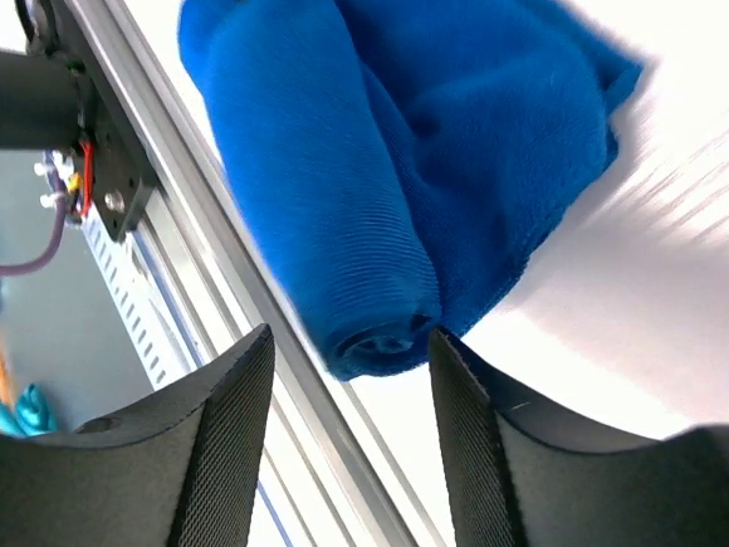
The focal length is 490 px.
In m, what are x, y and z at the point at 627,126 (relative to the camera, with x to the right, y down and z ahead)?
(0.075, -0.042, 0.140)

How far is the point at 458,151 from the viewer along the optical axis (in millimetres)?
161

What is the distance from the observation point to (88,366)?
42.1 centimetres

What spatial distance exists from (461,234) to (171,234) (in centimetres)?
20.7

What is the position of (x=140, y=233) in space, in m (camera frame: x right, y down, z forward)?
(-0.149, -0.028, 0.327)

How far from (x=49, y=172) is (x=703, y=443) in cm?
47.8

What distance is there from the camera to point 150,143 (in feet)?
0.979

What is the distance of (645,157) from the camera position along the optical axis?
13.9 cm

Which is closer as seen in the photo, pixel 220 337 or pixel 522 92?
pixel 522 92

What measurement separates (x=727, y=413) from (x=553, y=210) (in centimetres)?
7.4

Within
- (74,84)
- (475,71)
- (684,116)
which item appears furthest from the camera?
(74,84)

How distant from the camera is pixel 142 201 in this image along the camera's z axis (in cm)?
30.9

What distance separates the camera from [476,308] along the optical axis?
6.11 inches

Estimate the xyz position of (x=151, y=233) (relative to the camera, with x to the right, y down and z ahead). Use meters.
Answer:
(-0.139, -0.027, 0.321)

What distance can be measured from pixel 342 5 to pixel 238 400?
0.151 meters

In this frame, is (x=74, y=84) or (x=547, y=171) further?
(x=74, y=84)

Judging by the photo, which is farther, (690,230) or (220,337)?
(220,337)

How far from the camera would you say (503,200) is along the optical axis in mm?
153

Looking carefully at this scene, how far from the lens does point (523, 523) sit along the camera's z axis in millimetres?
64

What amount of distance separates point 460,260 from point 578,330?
0.046 m

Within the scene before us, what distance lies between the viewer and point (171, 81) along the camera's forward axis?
0.281 metres

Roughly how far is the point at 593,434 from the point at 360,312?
0.070 m

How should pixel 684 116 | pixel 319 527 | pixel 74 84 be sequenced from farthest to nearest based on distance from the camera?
pixel 74 84
pixel 319 527
pixel 684 116
